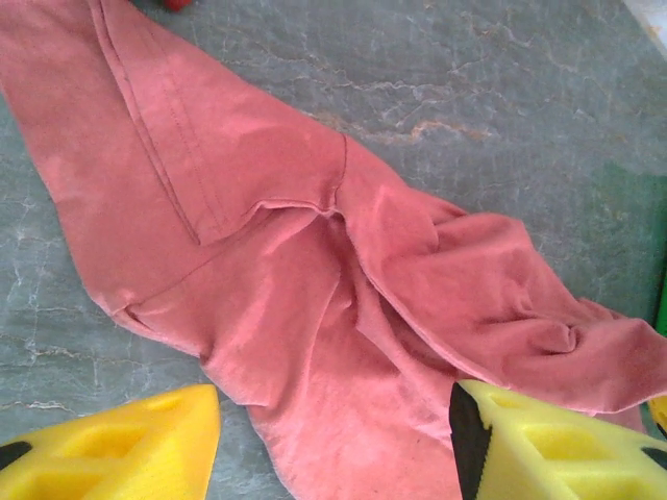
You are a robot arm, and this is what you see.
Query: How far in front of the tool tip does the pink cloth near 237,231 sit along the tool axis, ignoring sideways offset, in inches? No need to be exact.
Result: 6 in in the pointing direction.
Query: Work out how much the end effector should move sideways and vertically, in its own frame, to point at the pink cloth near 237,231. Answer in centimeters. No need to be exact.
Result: Go 6 cm to the left and 2 cm down.
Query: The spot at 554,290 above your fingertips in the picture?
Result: Yes.
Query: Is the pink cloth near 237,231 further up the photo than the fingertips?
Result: Yes.
